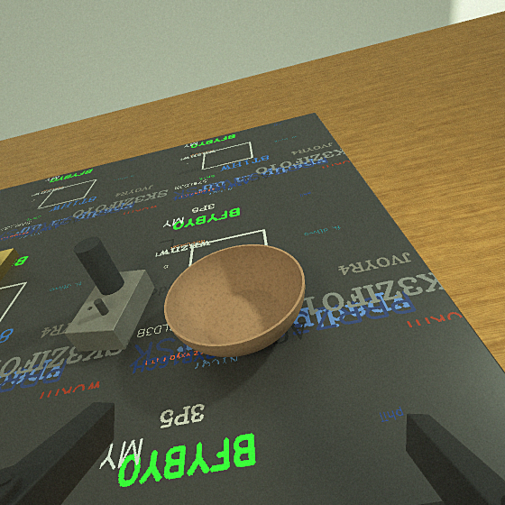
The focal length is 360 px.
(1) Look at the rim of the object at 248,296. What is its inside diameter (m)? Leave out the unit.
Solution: 0.118
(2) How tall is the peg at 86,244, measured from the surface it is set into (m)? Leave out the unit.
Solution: 0.054
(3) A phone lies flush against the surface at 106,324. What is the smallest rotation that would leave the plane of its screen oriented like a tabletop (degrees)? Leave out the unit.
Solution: 0
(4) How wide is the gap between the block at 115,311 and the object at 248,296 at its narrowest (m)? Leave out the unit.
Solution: 0.051
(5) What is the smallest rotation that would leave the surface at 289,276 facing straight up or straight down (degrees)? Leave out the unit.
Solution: 61
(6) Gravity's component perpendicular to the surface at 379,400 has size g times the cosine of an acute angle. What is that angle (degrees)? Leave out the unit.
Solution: 0
